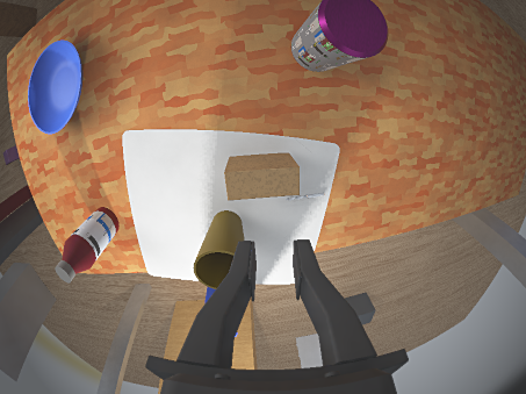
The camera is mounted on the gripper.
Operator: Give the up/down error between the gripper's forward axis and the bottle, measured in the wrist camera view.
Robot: down 68 mm
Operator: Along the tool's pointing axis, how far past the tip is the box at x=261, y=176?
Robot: 118 mm
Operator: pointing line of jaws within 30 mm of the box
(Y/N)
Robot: Y
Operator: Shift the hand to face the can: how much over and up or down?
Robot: right 53 mm, up 143 mm
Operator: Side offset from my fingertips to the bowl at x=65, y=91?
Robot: left 325 mm
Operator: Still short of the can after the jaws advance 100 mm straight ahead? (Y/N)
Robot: N
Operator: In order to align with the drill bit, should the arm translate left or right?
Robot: right
